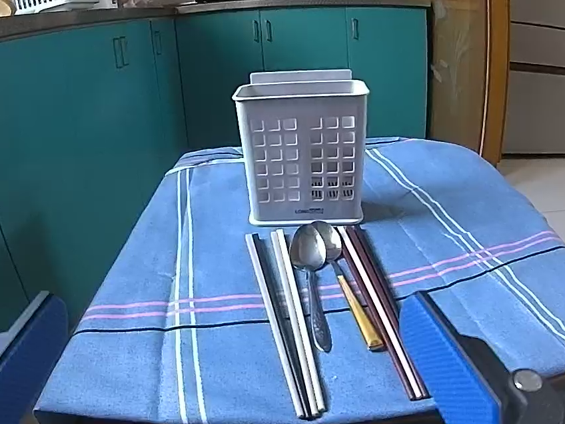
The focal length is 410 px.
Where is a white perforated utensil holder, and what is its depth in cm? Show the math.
Position in the image: (300, 125)
Opposite edges: (243, 148), (363, 146)
Size in pixels = √((363 - 243)² + (148 - 146)²) = 120 px
Real size ≈ 13.1 cm
Depth = focal length · real size / size in pixels = 410 · 13.1 / 120 = 44.8 cm
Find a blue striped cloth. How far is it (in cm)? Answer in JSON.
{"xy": [171, 341], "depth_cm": 30.7}
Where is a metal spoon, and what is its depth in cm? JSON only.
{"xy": [308, 248], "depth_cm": 39.6}
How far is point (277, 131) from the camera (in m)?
0.430
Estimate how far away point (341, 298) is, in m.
0.339
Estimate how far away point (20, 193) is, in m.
0.771
